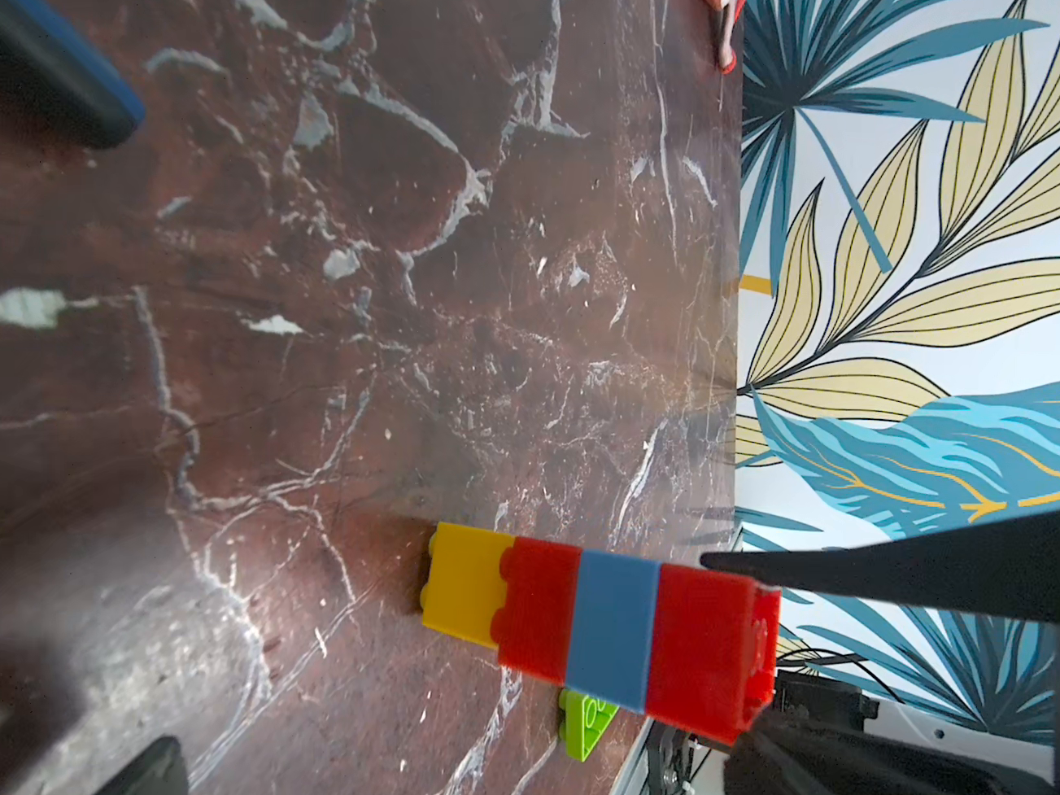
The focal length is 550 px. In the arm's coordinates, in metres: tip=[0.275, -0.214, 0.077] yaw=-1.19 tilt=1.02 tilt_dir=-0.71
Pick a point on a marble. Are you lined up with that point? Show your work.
Marble: pixel (91, 412)
Spot straight below the gripper: (242, 664)
Offset right in the image ≈ -0.030 m
Offset up in the image ≈ 0.056 m
Image right, in the arm's axes = (cos(yaw), sin(yaw)) = (cos(-1.19), sin(-1.19)) = (0.372, -0.928)
Image up, in the arm's axes = (-sin(yaw), cos(yaw)) = (0.928, 0.372)
Move = offset right * image right + offset up * image up = -0.030 * (0.372, -0.928) + 0.056 * (0.928, 0.372) = (0.041, 0.049) m
Goal = tip + move = (0.275, -0.214) + (0.041, 0.049) = (0.316, -0.165) m
Length of the move = sqrt(0.041^2 + 0.049^2) = 0.064 m
Lined up (within 0.02 m)? 0.064 >= 0.02, so no
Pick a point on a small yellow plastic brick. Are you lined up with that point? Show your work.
Small yellow plastic brick: pixel (465, 588)
Spot straight below the gripper: (242, 664)
Offset right in the image ≈ 0.060 m
Offset up in the image ≈ 0.005 m
Image right, in the arm's axes = (cos(yaw), sin(yaw)) = (cos(-1.19), sin(-1.19)) = (0.372, -0.928)
Image up, in the arm's axes = (-sin(yaw), cos(yaw)) = (0.928, 0.372)
Move = offset right * image right + offset up * image up = 0.060 * (0.372, -0.928) + 0.005 * (0.928, 0.372) = (0.027, -0.054) m
Goal = tip + move = (0.275, -0.214) + (0.027, -0.054) = (0.302, -0.268) m
Length of the move = sqrt(0.027^2 + (-0.054)^2) = 0.060 m
Lined up (within 0.02 m)? 0.060 >= 0.02, so no
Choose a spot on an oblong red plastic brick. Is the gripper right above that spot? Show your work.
Oblong red plastic brick: pixel (530, 626)
Spot straight below the gripper: (242, 664)
Offset right in the image ≈ 0.050 m
Offset up in the image ≈ 0.004 m
Image right, in the arm's axes = (cos(yaw), sin(yaw)) = (cos(-1.19), sin(-1.19)) = (0.372, -0.928)
Image up, in the arm's axes = (-sin(yaw), cos(yaw)) = (0.928, 0.372)
Move = offset right * image right + offset up * image up = 0.050 * (0.372, -0.928) + 0.004 * (0.928, 0.372) = (0.022, -0.045) m
Goal = tip + move = (0.275, -0.214) + (0.022, -0.045) = (0.297, -0.259) m
Length of the move = sqrt(0.022^2 + (-0.045)^2) = 0.050 m
Lined up (within 0.02 m)? 0.050 >= 0.02, so no
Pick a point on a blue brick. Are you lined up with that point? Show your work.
Blue brick: pixel (617, 582)
Spot straight below the gripper: (242, 664)
Offset right in the image ≈ 0.051 m
Offset up in the image ≈ 0.017 m
Image right, in the arm's axes = (cos(yaw), sin(yaw)) = (cos(-1.19), sin(-1.19)) = (0.372, -0.928)
Image up, in the arm's axes = (-sin(yaw), cos(yaw)) = (0.928, 0.372)
Move = offset right * image right + offset up * image up = 0.051 * (0.372, -0.928) + 0.017 * (0.928, 0.372) = (0.035, -0.041) m
Goal = tip + move = (0.275, -0.214) + (0.035, -0.041) = (0.310, -0.255) m
Length of the move = sqrt(0.035^2 + (-0.041)^2) = 0.054 m
Lined up (within 0.02 m)? 0.054 >= 0.02, so no
